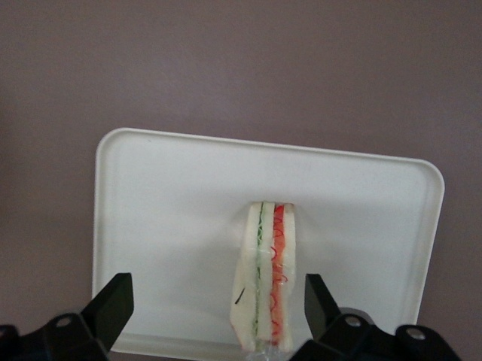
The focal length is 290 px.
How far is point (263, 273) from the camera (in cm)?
26.5
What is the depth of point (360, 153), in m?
0.315
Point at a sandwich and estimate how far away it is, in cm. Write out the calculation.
Position in the image: (265, 279)
Edge pixels: (234, 278), (294, 281)
Span in pixels = sqrt((294 - 234)**2 + (281 - 278)**2) = 60 px
True span ~ 5.8 cm
Distance from the camera = focal length * true span / span in pixels = 290 * 5.8 / 60 = 28.0 cm
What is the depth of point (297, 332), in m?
0.348
